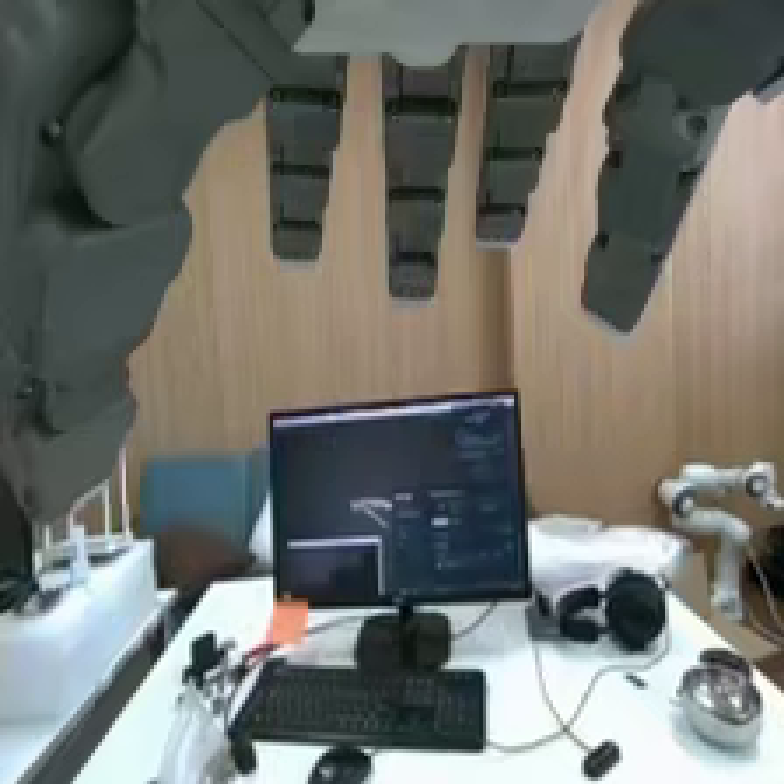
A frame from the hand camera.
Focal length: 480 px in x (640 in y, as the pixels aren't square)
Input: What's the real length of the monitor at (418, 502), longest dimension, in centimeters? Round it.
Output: 53 centimeters, roughly.
